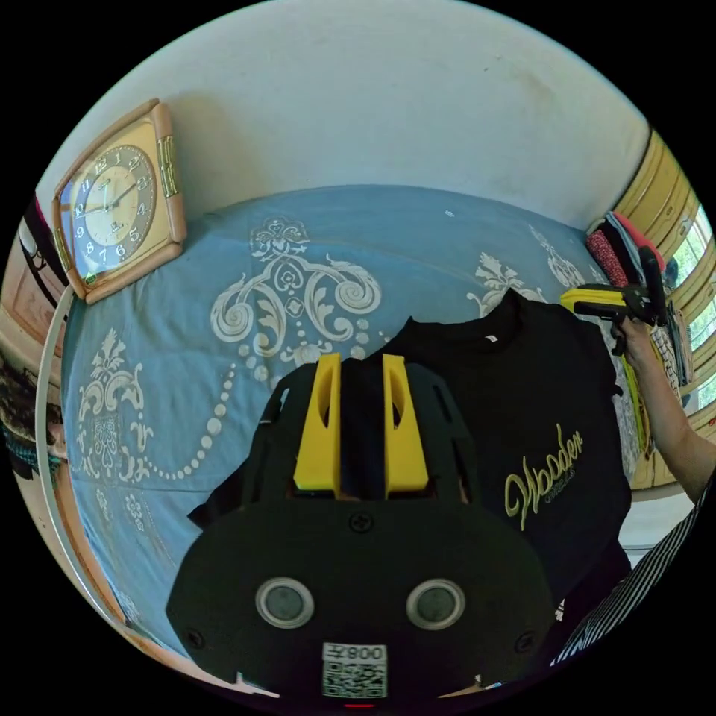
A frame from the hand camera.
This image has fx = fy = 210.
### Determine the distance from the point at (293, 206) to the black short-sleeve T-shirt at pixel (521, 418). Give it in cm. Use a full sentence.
A straight line from the point at (293, 206) to the black short-sleeve T-shirt at pixel (521, 418) would be 58.8 centimeters long.

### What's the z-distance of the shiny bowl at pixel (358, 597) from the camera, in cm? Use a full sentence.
I can't spot any shiny bowl.

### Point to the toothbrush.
This image doesn't seem to have a toothbrush in it.

